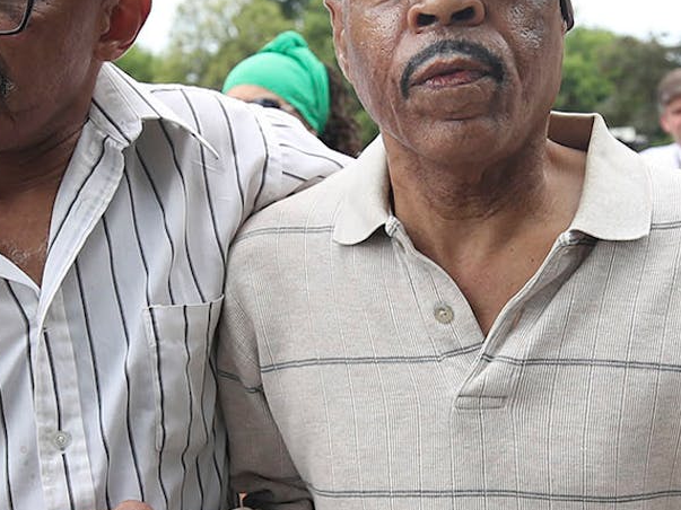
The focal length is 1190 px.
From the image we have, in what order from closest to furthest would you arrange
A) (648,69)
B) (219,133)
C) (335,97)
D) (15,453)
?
(15,453) < (219,133) < (335,97) < (648,69)

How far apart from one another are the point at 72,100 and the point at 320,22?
50.2 meters

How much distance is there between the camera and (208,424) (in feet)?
5.96

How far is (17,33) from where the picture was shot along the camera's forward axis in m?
1.65

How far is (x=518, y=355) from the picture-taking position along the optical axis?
1.56m

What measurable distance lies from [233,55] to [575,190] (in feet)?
163

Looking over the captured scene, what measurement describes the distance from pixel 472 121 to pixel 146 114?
21.0 inches

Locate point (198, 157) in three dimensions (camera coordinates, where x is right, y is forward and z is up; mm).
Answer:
(-225, 1897, 154)

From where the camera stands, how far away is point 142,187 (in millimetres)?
1835

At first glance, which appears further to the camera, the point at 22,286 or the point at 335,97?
the point at 335,97

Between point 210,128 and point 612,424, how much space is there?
0.82 meters

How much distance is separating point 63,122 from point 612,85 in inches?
2947

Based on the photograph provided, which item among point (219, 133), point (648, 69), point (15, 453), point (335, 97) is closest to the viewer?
point (15, 453)

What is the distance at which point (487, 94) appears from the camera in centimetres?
165

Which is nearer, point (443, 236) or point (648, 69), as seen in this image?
point (443, 236)

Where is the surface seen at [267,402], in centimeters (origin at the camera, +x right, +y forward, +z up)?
(-11, 182, -23)

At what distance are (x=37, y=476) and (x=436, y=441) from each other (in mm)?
552

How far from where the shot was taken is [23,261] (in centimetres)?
174

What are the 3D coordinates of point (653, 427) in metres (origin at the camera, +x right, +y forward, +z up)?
(0.41, 1.55, -0.23)

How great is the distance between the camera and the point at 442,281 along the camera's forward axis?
1660 millimetres

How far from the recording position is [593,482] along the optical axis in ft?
5.06

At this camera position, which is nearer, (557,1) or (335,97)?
(557,1)

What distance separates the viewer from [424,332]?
1.63m
